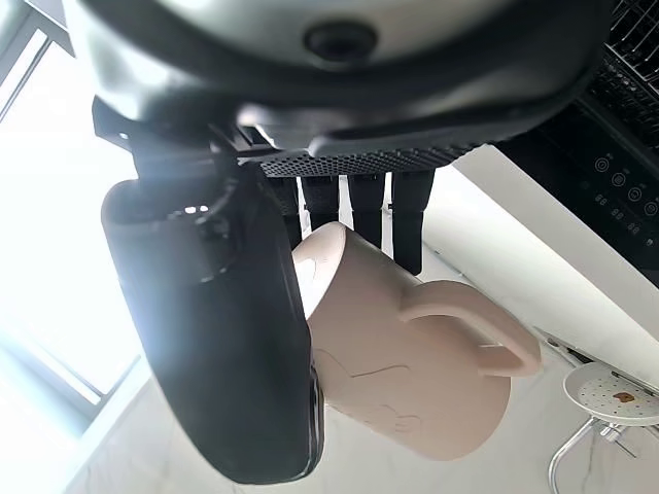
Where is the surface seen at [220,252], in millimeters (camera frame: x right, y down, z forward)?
(-19, -1, 55)

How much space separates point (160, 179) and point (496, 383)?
15.5 cm

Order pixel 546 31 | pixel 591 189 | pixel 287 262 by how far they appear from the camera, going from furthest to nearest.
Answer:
pixel 591 189 → pixel 287 262 → pixel 546 31

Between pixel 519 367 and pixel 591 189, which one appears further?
pixel 591 189

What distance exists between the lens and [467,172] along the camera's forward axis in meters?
0.284

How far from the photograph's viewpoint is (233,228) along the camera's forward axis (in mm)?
55

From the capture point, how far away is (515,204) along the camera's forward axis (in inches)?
11.22

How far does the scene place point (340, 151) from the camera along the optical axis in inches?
2.40

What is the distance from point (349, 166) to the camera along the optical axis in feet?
0.361

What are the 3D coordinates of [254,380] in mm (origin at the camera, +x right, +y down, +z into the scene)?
(-16, 26, 66)

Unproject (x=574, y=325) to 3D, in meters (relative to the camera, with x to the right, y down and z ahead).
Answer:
(0.360, 0.100, 0.455)

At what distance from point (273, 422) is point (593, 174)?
1.298 ft

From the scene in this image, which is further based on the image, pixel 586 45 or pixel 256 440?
pixel 256 440

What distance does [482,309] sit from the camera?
0.124 m

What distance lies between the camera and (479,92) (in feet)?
0.155

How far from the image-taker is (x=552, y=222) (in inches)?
11.23

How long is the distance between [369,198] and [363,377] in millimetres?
83

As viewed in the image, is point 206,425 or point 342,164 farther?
point 342,164

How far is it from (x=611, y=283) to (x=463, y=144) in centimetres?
32.9

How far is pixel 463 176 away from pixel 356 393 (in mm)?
235

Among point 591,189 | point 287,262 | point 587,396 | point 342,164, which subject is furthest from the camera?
point 587,396

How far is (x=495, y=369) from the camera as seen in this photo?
136 mm

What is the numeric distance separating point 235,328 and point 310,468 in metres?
0.053
